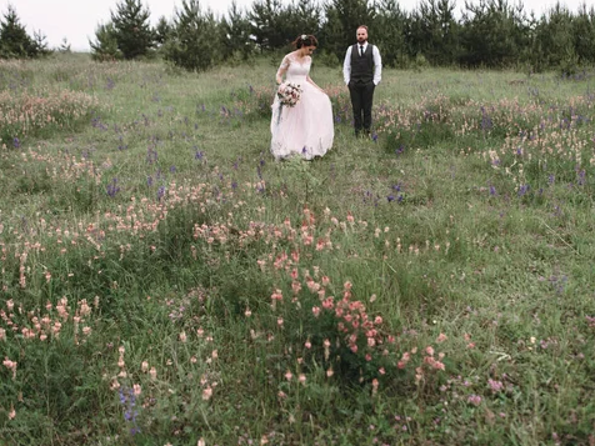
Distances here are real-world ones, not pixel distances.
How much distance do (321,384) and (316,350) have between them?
0.20m

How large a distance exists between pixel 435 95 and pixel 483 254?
843 centimetres

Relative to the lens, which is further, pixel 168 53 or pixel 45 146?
pixel 168 53

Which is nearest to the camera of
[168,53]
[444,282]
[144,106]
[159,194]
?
[444,282]

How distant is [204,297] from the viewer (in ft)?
12.4

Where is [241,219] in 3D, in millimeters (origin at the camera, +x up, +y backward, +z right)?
(37, -4659, -531)

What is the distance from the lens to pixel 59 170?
290 inches

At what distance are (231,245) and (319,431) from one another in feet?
6.79

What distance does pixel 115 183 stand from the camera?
655cm

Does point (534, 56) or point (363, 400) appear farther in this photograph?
point (534, 56)

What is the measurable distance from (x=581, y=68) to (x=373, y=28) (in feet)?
30.8

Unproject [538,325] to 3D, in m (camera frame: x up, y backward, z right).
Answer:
(-0.68, -3.13, 1.60)

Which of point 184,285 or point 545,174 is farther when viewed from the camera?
point 545,174

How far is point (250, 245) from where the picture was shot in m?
4.30

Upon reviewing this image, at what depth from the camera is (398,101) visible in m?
11.1

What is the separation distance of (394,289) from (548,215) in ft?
7.91

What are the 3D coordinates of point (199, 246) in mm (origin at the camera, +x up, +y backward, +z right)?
(-210, -4330, -868)

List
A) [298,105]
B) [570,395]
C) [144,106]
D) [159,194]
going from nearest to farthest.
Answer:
1. [570,395]
2. [159,194]
3. [298,105]
4. [144,106]

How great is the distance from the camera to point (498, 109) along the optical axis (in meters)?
9.07

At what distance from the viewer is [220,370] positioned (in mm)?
3030

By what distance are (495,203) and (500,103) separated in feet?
16.8

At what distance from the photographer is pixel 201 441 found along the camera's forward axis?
2.18 meters

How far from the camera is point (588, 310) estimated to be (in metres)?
3.25
